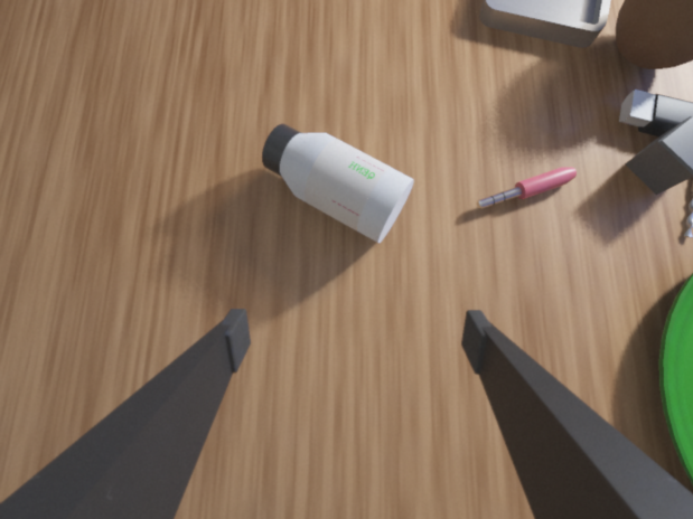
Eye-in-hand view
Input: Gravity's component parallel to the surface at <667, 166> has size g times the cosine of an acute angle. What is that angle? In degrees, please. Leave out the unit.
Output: 0
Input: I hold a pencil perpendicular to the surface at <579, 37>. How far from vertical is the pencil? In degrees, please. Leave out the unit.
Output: 90
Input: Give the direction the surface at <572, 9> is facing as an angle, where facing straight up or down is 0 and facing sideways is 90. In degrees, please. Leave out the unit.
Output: 0
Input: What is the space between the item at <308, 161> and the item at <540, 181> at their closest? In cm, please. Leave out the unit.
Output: 5
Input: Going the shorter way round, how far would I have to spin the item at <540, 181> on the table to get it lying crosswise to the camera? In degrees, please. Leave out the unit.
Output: 19
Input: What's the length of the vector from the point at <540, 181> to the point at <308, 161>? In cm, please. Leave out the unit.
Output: 15
